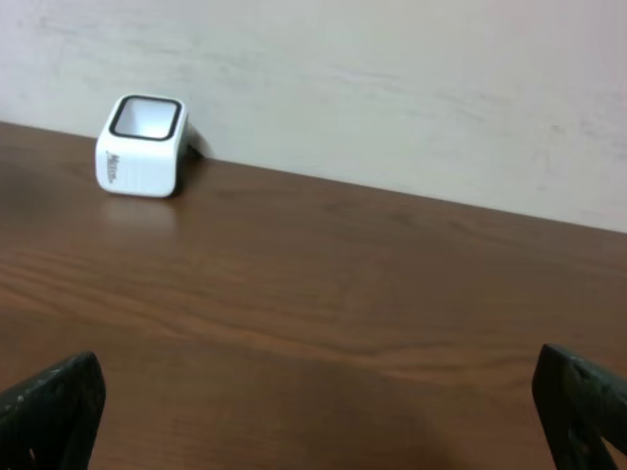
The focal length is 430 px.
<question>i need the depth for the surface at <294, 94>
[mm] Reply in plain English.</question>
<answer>555 mm.</answer>
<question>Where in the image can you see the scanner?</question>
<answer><141, 145></answer>
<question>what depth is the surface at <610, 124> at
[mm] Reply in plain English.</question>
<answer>About 543 mm from the camera.</answer>
